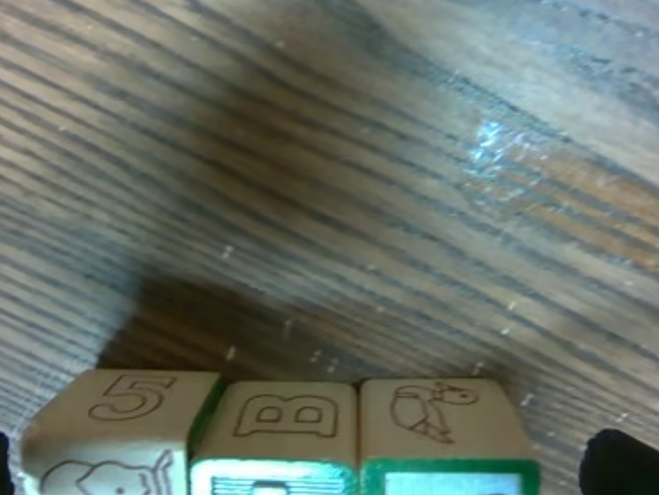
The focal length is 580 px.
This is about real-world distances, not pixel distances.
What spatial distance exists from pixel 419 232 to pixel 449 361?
29 mm

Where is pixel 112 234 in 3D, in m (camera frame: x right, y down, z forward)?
(-0.047, -0.003, 0.122)

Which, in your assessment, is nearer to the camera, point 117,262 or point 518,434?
point 518,434

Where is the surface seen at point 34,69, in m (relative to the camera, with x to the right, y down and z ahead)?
(-0.061, -0.037, 0.115)

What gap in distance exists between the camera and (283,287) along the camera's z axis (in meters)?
0.12

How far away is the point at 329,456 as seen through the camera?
0.315 ft

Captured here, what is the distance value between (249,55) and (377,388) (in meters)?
0.07

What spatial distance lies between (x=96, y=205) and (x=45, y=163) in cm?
1.4

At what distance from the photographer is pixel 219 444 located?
0.10 meters

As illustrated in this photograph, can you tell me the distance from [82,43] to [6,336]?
0.07 meters

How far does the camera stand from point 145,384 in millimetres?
116

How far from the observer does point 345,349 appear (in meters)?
0.12

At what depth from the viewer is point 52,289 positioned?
0.410 feet

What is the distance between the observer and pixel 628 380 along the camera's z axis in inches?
4.85

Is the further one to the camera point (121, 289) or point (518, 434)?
point (121, 289)

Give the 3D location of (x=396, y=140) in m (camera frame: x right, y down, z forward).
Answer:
(0.013, -0.021, 0.115)

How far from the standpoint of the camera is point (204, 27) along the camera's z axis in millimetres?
112

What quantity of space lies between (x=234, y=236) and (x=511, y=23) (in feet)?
0.23

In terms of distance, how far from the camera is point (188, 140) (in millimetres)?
117

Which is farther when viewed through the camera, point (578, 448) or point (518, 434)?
point (578, 448)
